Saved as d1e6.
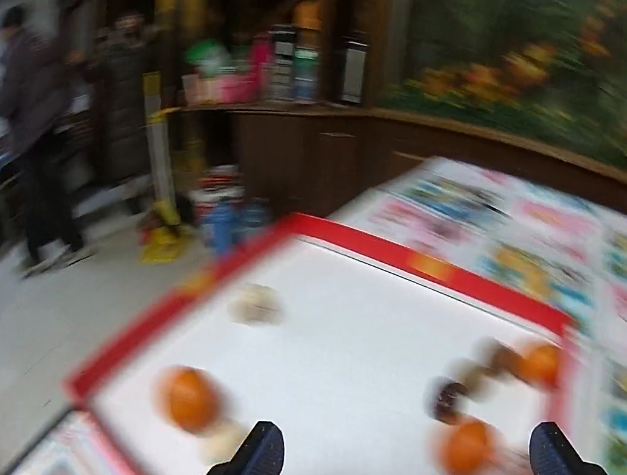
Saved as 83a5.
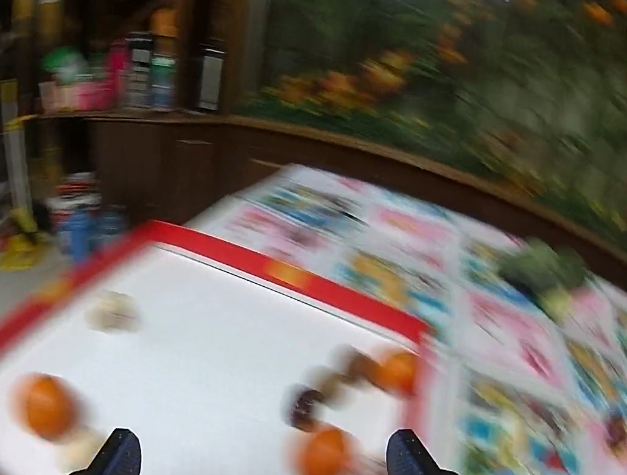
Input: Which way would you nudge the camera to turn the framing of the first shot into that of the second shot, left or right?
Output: right
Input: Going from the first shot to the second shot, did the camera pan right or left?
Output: right
